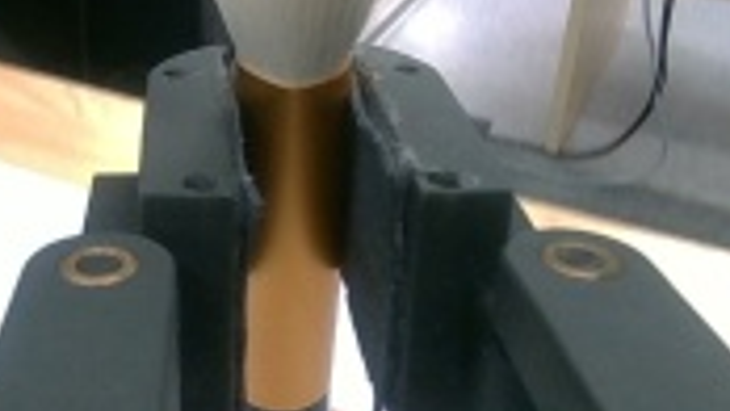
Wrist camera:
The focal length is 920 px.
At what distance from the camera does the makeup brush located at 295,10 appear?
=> 88 mm
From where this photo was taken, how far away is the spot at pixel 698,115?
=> 1872 mm
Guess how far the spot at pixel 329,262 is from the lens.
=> 106 mm
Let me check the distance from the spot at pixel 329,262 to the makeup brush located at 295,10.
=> 31 mm
